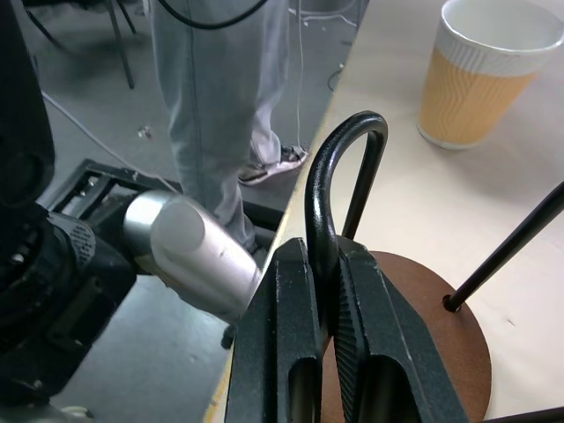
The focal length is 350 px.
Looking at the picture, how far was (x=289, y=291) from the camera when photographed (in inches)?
2.72

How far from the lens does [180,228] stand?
13.99 inches

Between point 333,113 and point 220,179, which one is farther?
point 220,179

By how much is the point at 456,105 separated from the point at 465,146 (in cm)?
4.2

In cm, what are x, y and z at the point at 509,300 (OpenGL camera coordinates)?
(13.3, -5.1, -19.7)

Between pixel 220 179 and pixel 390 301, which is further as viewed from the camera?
pixel 220 179

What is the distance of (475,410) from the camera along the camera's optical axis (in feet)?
0.526

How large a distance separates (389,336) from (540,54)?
0.748ft

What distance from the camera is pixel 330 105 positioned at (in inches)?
12.15

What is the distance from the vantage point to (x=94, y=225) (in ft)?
1.058

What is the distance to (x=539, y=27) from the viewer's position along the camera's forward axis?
223mm

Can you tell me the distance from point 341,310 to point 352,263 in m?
0.011

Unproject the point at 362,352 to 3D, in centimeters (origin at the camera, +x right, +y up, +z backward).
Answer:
(1.5, -2.5, -6.1)

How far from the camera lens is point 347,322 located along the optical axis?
6.8cm

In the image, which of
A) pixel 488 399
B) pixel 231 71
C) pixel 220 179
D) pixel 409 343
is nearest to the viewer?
pixel 409 343

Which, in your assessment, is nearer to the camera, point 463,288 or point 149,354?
point 463,288

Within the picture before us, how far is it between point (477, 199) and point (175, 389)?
834 millimetres

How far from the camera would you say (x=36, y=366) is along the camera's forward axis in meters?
0.258

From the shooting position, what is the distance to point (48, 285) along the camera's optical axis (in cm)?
24.9

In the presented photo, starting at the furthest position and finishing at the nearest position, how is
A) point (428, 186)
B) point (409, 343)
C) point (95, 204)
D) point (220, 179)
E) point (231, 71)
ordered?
point (95, 204)
point (220, 179)
point (231, 71)
point (428, 186)
point (409, 343)

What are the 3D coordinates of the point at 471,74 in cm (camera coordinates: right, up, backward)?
(12.5, 8.8, -22.1)

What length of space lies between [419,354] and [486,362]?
0.145m

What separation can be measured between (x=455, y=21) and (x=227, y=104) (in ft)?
1.570
